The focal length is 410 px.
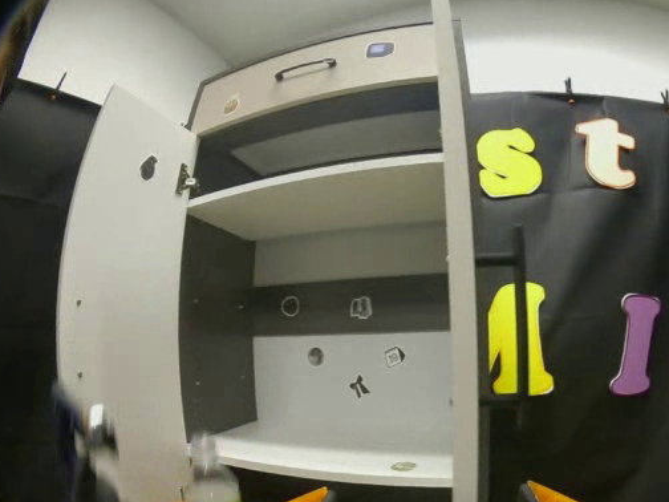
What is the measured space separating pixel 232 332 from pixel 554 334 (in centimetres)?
71.2

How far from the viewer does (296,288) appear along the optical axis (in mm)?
868

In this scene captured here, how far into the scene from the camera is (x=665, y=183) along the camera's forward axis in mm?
813

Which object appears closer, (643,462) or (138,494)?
(138,494)

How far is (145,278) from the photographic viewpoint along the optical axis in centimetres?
59.9

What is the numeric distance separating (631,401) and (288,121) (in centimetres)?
102.5

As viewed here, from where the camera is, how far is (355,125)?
2.318 ft

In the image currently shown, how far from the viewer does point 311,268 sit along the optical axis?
86.8 centimetres

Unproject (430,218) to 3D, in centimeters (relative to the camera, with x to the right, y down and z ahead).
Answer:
(17.7, -7.4, 74.7)

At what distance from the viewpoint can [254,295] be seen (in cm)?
89.3

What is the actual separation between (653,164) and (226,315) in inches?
47.05

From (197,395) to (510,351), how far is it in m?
0.673

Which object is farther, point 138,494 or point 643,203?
point 643,203

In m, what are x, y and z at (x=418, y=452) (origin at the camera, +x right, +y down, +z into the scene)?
(0.120, 0.338, 0.523)

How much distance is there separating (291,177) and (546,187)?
66.6cm

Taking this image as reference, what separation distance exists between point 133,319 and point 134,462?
24.9 centimetres

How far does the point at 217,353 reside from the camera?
74.5cm

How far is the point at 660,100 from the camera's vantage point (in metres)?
0.914

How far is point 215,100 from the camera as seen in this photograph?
2.319ft

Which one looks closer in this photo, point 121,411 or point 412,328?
point 121,411

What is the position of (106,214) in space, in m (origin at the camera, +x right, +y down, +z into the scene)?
(-0.350, -0.092, 0.526)
